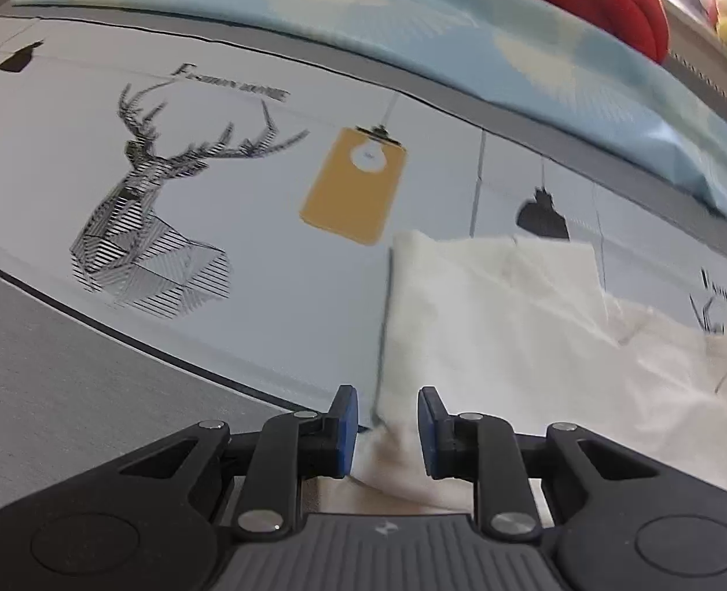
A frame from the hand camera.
- The small white garment at (546, 344) and the surface at (80, 17): distance?
- 25.8 in
- Locate a light blue quilt with one point.
- (401, 3)
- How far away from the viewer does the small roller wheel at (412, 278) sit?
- not found
- Tell me how far into the scene the sheet at (181, 206) sits, measured from the camera.
- 11.3 in
